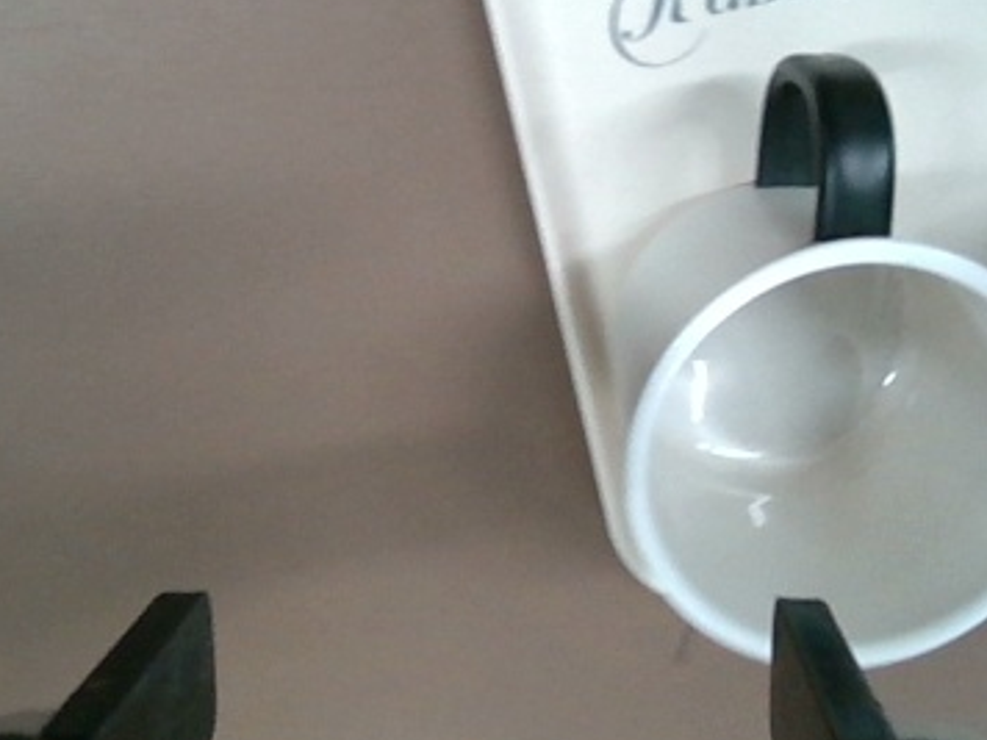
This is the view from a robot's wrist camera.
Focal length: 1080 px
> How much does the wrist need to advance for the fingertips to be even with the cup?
Approximately 14.3cm.
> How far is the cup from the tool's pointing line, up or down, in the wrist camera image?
0.8cm up.
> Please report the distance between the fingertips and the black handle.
Approximately 12.1cm.
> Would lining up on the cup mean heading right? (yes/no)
Yes.
